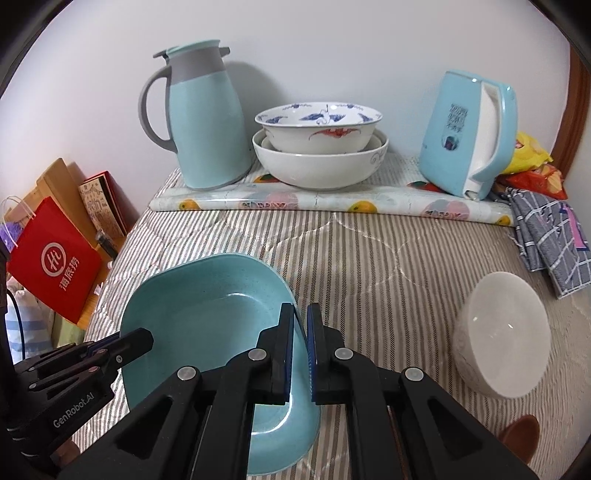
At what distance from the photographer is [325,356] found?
77mm

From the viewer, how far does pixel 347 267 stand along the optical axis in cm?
24.3

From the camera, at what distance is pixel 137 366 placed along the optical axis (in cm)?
12.5

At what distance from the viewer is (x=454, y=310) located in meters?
0.198

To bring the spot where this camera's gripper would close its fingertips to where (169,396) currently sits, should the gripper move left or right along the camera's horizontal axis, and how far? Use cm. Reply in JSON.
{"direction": "left", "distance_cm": 4.1}

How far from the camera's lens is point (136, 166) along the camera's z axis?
447mm

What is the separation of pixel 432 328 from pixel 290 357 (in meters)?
0.180

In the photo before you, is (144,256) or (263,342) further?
(144,256)

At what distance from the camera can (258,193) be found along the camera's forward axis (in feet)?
0.963

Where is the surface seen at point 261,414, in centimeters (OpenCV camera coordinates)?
(-2.5, 10.6, 11.8)

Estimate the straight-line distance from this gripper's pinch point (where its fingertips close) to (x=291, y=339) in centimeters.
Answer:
4.1

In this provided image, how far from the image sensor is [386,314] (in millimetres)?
207

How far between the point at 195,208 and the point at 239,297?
0.680 feet

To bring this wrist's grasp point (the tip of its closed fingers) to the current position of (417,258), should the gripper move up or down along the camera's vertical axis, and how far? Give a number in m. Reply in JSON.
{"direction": "up", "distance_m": 0.029}

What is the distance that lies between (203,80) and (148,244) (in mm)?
248

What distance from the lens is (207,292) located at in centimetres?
15.7

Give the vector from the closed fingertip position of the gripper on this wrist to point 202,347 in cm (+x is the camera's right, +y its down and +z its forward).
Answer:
(-7.5, 3.6, 2.1)

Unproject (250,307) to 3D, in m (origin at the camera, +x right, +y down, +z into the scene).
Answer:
(-0.036, 0.040, 0.159)

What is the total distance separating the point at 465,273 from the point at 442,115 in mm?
235

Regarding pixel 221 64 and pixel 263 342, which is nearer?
pixel 263 342

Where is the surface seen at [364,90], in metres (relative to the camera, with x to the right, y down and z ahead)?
(0.113, -0.284, 0.315)

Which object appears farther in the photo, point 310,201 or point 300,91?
point 300,91

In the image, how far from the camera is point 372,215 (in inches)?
11.33

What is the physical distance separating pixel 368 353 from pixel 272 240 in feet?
0.548

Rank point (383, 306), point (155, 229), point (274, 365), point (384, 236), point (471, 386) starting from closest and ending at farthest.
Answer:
point (274, 365) < point (471, 386) < point (383, 306) < point (384, 236) < point (155, 229)

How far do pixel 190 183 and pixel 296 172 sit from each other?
0.194 meters

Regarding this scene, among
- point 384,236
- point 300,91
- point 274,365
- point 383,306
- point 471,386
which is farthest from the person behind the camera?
point 300,91
